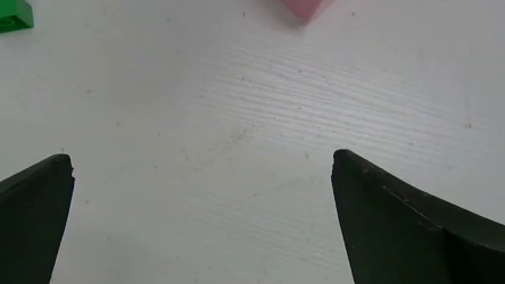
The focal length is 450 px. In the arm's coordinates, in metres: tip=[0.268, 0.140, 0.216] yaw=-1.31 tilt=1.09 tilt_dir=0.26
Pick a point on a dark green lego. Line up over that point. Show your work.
Dark green lego: pixel (3, 11)
Going straight down, the gripper lands at: (214, 183)
Gap right in the picture ≈ -0.153 m
Gap up in the picture ≈ 0.124 m
Picture right, in the arm's axes = (cos(yaw), sin(yaw)) = (cos(-1.31), sin(-1.31)) = (0.258, -0.966)
Picture up, in the arm's axes = (-sin(yaw), cos(yaw)) = (0.966, 0.258)
Move = gap right · picture right + gap up · picture up = -0.153 · (0.258, -0.966) + 0.124 · (0.966, 0.258) = (0.080, 0.180) m
New position = tip + move = (0.268, 0.140) + (0.080, 0.180) = (0.348, 0.320) m
Distance to move = √(0.080² + 0.180²) = 0.197 m
Lined up to begin with (within 0.02 m)? 0.197 ≥ 0.02, so no
